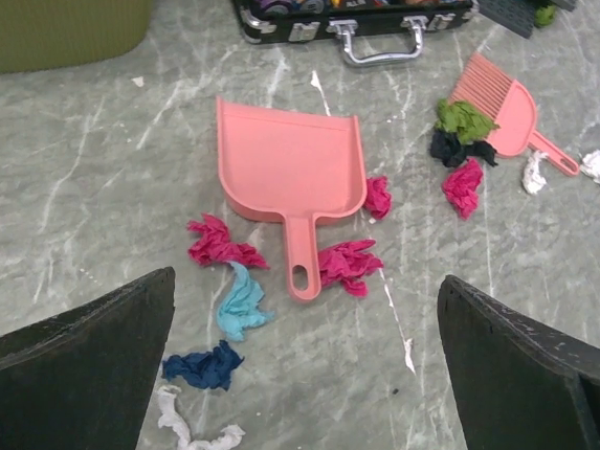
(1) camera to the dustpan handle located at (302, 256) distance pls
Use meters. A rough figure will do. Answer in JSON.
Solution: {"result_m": 0.39}
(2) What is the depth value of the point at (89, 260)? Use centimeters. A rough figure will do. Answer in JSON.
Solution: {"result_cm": 37}
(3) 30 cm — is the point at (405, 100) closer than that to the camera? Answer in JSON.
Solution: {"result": false}
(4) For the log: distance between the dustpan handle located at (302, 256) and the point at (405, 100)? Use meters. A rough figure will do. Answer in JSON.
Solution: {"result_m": 0.24}
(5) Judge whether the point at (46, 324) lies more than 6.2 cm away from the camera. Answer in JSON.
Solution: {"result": true}
